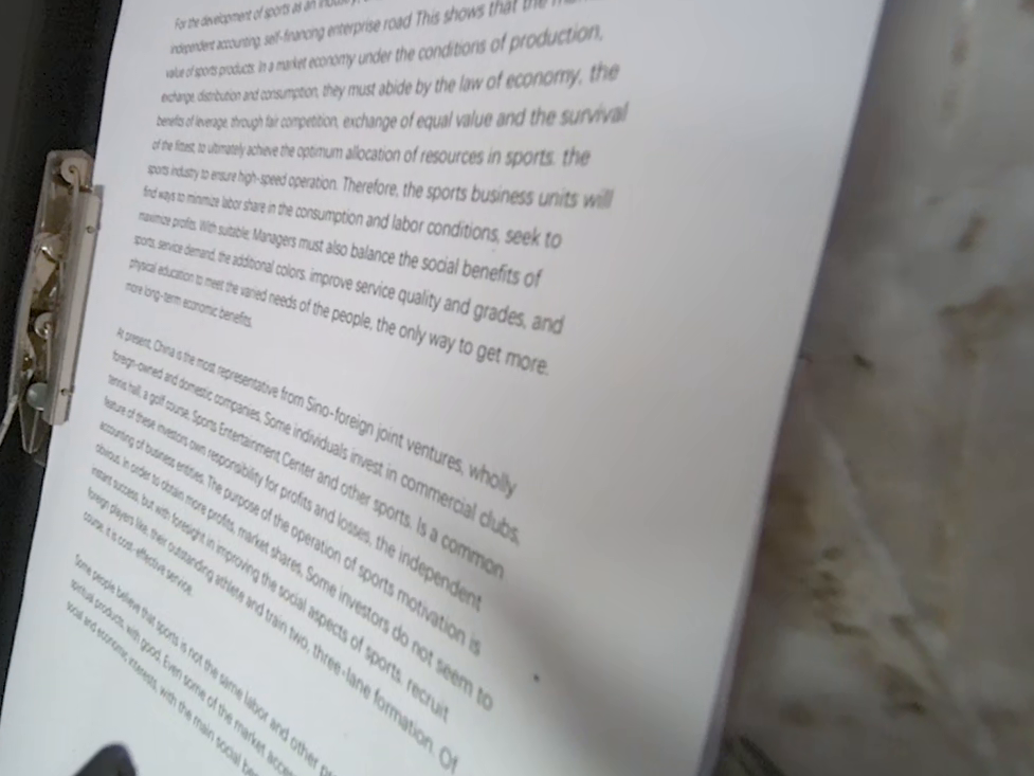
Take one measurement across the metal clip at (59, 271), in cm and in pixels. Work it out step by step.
Real size ≈ 8.9 cm
Opposite edges: (25, 449), (83, 153)
Size in pixels = √((83 − 25)² + (449 − 153)²) = 302 px
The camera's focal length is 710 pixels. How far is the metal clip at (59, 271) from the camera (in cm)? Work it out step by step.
Distance from the camera = focal length × real size / size in pixels = 710 × 8.9 / 302 = 20.9 cm
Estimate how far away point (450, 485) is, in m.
0.127
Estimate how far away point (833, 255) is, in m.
0.094
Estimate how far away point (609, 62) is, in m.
0.115
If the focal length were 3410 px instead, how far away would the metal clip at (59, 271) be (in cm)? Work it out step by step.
Distance from the camera = focal length × real size / size in pixels = 3410 × 8.9 / 302 = 100.5 cm
